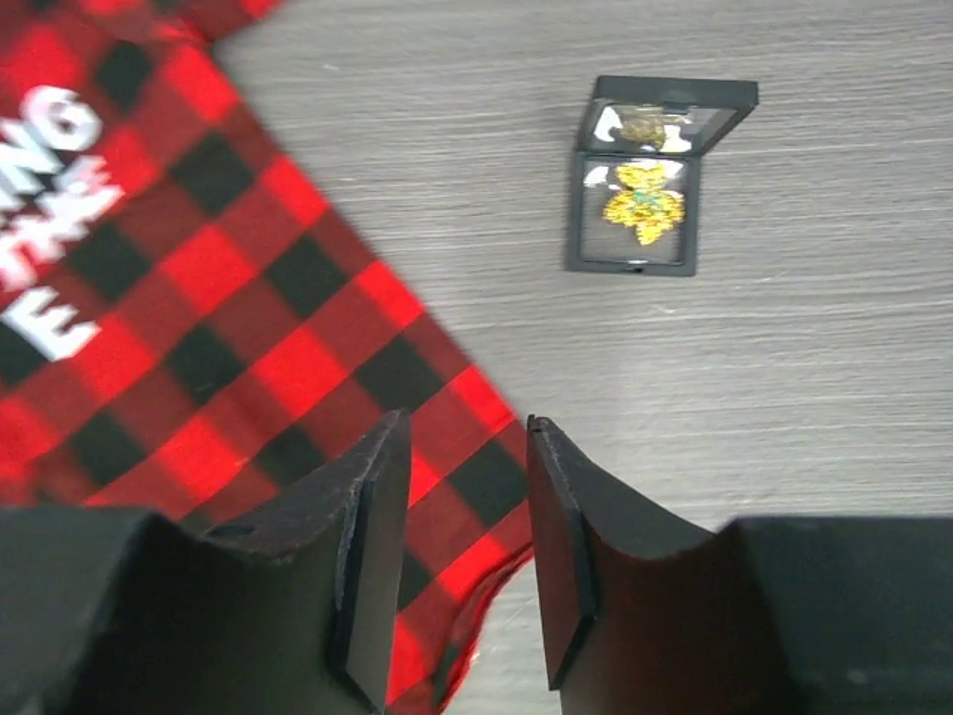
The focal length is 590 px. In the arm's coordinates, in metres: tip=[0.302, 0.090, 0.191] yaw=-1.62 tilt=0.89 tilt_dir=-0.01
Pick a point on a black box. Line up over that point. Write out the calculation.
Black box: pixel (670, 93)
Where the gripper would land: (486, 392)
Gap right in the picture ~ 0.078 m
Gap up in the picture ~ 0.130 m
Picture right, in the arm's axes = (cos(yaw), sin(yaw)) = (cos(-1.62), sin(-1.62)) = (-0.049, -0.999)
Picture up, in the arm's axes = (-sin(yaw), cos(yaw)) = (0.999, -0.049)
Move = gap right * picture right + gap up * picture up = 0.078 * (-0.049, -0.999) + 0.130 * (0.999, -0.049) = (0.126, -0.084) m
Target = tip + move = (0.302, 0.090) + (0.126, -0.084) = (0.428, 0.006) m
Distance to move = sqrt(0.126**2 + (-0.084)**2) = 0.151 m
Lined up before moving (within 0.02 m)? 0.151 >= 0.02, so no
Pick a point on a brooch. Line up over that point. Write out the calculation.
Brooch: pixel (644, 201)
Where the gripper would land: (486, 392)
Gap right in the picture ~ 0.085 m
Gap up in the picture ~ 0.105 m
Picture right, in the arm's axes = (cos(yaw), sin(yaw)) = (cos(-1.62), sin(-1.62)) = (-0.049, -0.999)
Picture up, in the arm's axes = (-sin(yaw), cos(yaw)) = (0.999, -0.049)
Move = gap right * picture right + gap up * picture up = 0.085 * (-0.049, -0.999) + 0.105 * (0.999, -0.049) = (0.101, -0.090) m
Target = tip + move = (0.302, 0.090) + (0.101, -0.090) = (0.403, 0.000) m
Distance to move = sqrt(0.101**2 + (-0.090)**2) = 0.135 m
Lined up before moving (within 0.02 m)? 0.135 >= 0.02, so no
